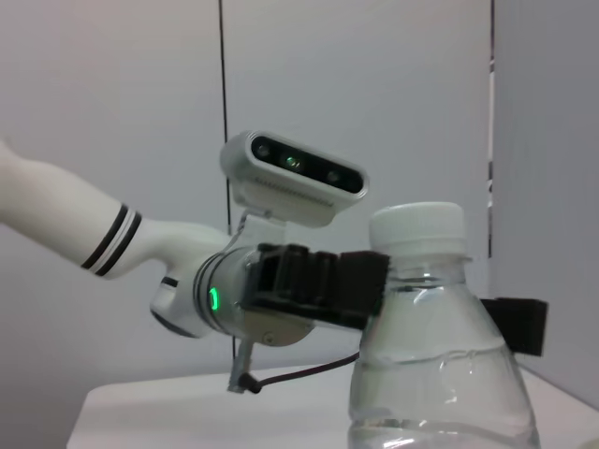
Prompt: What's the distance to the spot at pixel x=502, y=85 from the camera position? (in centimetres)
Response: 82.9

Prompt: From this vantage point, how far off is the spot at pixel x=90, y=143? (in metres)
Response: 0.748

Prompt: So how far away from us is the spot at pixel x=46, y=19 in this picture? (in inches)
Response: 28.5

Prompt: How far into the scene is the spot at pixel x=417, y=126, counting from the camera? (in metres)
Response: 0.839

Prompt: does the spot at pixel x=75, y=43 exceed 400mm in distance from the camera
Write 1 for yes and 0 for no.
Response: 1

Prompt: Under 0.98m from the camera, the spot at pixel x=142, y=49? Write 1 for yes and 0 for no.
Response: 1

